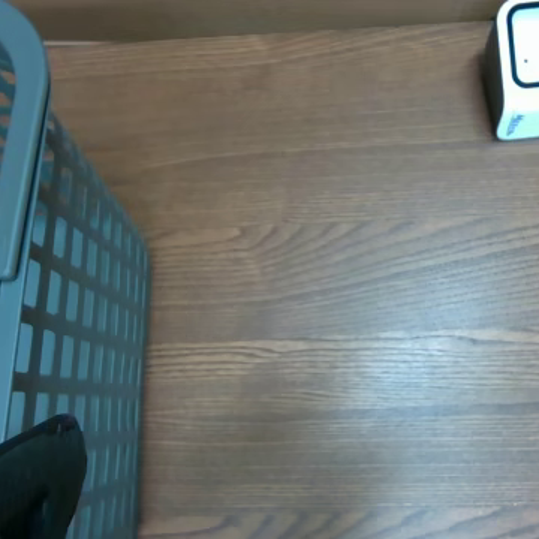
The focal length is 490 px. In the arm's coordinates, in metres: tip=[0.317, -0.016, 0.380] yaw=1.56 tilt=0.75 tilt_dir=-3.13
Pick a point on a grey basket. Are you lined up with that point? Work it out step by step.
Grey basket: at (2, 267)
Where the gripper would land if it went straight down: (336, 422)
Gap right in the image ≈ -0.157 m
Gap up in the image ≈ 0.071 m
Image right, in the arm's axes = (cos(yaw), sin(yaw)) = (cos(1.56), sin(1.56)) = (0.011, 1.000)
Image up, in the arm's axes = (-sin(yaw), cos(yaw)) = (-1.000, 0.011)
Move = gap right × image right + gap up × image up = -0.157 × (0.011, 1.000) + 0.071 × (-1.000, 0.011) = (-0.073, -0.156) m
Goal = tip + move = (0.317, -0.016) + (-0.073, -0.156) = (0.244, -0.172) m
Length of the move = √((-0.073)² + (-0.156)²) = 0.172 m
Lined up (within 0.02 m)? 0.172 ≥ 0.02, so no
